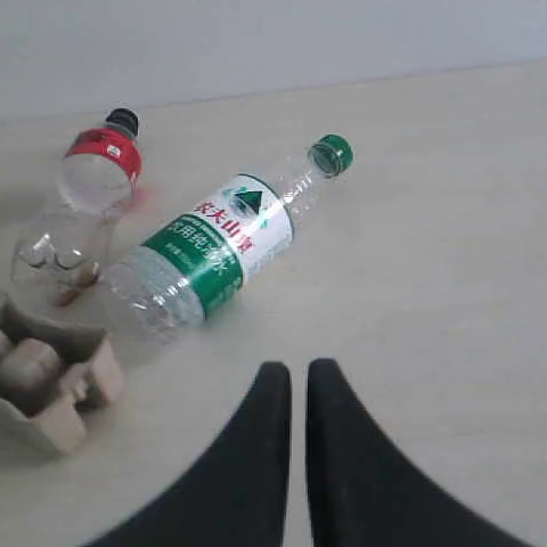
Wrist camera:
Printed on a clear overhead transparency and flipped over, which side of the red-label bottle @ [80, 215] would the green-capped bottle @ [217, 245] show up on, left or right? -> Left.
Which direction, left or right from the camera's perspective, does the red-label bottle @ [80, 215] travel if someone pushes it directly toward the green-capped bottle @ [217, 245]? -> Right.
